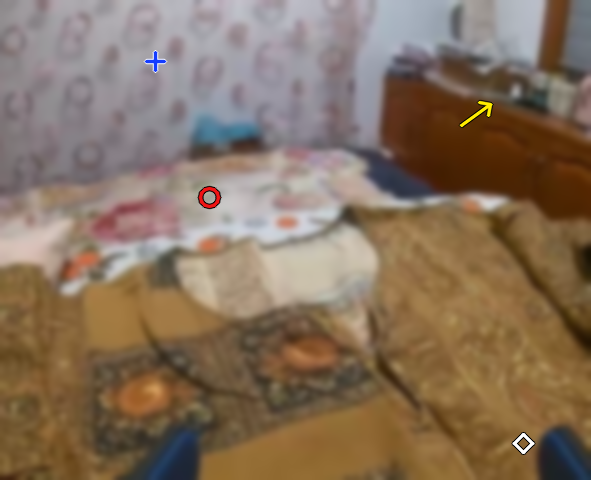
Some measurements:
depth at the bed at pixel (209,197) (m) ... 1.2
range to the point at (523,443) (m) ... 0.2
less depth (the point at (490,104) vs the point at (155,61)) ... point at (490,104)
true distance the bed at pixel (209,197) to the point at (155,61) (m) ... 1.1
